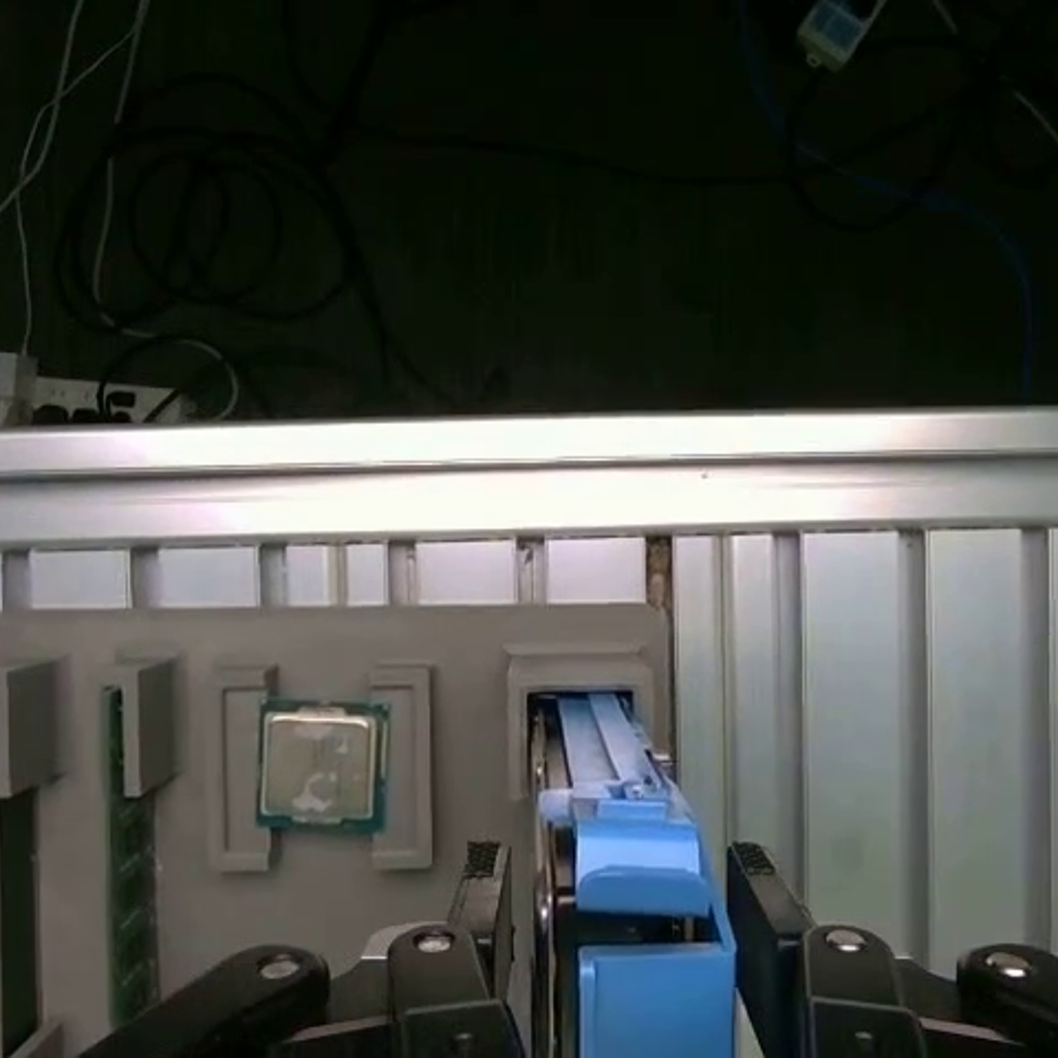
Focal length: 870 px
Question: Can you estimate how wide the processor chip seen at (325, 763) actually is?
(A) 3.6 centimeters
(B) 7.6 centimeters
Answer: (A)

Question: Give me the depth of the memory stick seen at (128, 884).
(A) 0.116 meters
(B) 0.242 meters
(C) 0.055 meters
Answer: (B)

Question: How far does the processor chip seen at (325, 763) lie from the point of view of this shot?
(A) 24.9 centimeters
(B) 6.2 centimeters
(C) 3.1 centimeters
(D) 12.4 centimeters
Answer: (A)

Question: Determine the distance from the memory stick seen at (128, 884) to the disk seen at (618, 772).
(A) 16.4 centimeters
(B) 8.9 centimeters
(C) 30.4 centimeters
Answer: (A)

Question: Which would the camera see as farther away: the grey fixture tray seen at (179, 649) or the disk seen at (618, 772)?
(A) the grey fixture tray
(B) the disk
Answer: (A)

